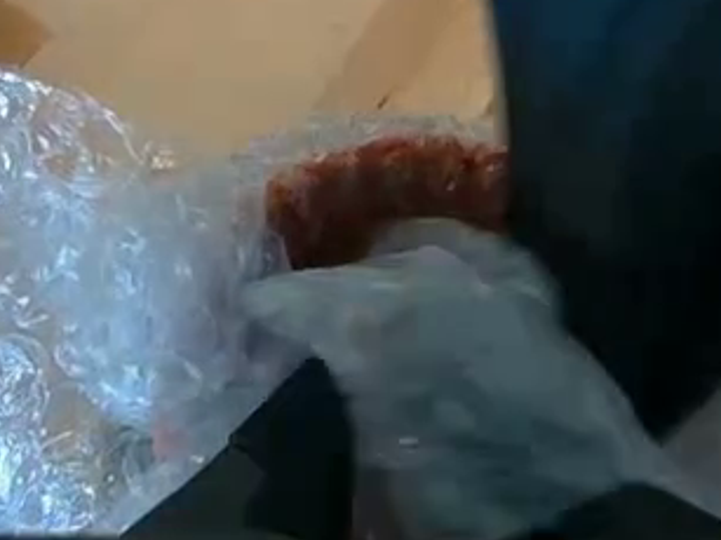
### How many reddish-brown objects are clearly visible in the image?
There is one reddish-brown object clearly visible.

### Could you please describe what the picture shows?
The picture shows a close view of a curved, reddish-brown object partly covered by translucent plastic, with shiny bubble wrap to the left, a tan surface behind, and dark gripper parts in the foreground.

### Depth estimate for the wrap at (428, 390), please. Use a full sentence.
The depth of the wrap at (428, 390) is 90mm.

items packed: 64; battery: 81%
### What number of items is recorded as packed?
64 items

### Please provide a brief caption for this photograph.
Reddish-brown item amid clear plastic wrapping

